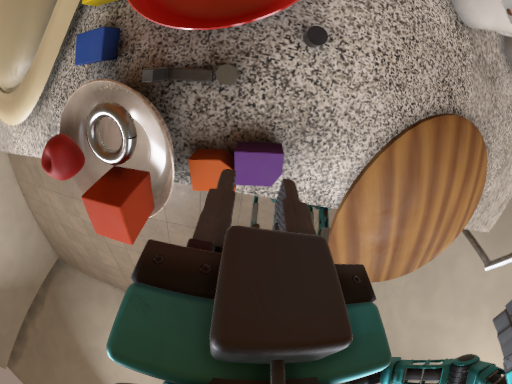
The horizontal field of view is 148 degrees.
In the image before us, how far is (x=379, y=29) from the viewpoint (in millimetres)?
132

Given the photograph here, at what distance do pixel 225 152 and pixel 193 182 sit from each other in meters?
0.049

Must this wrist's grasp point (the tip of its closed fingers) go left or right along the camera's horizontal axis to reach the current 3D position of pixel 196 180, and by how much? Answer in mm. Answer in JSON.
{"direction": "left", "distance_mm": 66}

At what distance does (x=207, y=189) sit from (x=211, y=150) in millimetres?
45

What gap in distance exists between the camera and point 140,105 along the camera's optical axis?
0.583ft

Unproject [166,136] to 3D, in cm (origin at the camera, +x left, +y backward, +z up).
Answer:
(8.2, -16.4, 5.1)

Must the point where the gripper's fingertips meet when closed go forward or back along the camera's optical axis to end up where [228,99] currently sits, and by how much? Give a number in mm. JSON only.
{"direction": "forward", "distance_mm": 33}

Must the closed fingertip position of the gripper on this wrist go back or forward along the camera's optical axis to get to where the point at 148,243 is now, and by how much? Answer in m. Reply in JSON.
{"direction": "back", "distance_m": 0.091}

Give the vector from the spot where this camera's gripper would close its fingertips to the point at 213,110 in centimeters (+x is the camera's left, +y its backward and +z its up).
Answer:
(4.6, -4.0, 8.5)

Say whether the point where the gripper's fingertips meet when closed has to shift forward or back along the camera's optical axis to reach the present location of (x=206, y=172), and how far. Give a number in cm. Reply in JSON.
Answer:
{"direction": "forward", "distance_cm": 4.9}

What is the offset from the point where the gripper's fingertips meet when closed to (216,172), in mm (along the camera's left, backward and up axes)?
(42, -49, 18)

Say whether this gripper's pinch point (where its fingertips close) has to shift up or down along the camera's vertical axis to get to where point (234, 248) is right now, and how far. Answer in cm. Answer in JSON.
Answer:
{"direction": "down", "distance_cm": 1.7}

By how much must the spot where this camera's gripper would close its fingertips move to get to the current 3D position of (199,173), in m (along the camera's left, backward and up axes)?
(0.062, -0.050, 0.018)

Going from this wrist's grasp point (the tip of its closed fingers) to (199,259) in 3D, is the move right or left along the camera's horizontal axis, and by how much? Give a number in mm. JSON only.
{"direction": "left", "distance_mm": 21}

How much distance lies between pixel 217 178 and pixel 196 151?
0.042 metres

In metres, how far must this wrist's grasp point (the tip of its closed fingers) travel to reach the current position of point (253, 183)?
0.056

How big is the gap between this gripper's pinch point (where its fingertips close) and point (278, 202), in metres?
0.021

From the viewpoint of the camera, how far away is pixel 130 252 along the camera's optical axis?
1858mm

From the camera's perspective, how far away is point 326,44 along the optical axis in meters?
0.152

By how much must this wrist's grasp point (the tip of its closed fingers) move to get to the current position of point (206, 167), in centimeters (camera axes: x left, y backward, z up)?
(5.3, -4.6, 2.3)
